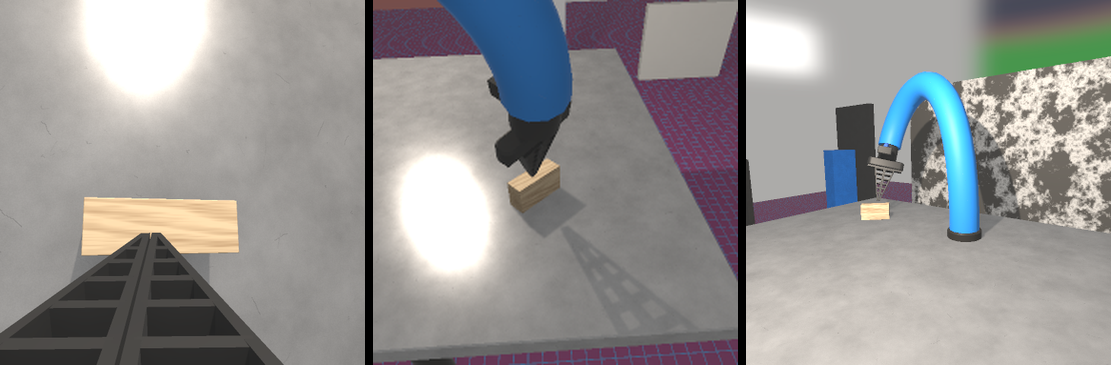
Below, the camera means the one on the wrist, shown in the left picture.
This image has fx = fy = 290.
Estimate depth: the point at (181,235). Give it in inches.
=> The point at (181,235) sits 6.3 in from the camera.
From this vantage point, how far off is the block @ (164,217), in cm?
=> The camera is separated from the block @ (164,217) by 16.0 cm.
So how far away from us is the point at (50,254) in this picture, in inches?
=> The z-distance from the camera to the point at (50,254) is 7.3 in.
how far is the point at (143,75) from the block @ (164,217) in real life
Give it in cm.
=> The point at (143,75) lies at a distance from the block @ (164,217) of about 12.4 cm.
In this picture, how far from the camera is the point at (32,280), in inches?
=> The range from the camera to the point at (32,280) is 7.0 in.
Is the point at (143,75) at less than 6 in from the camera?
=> no
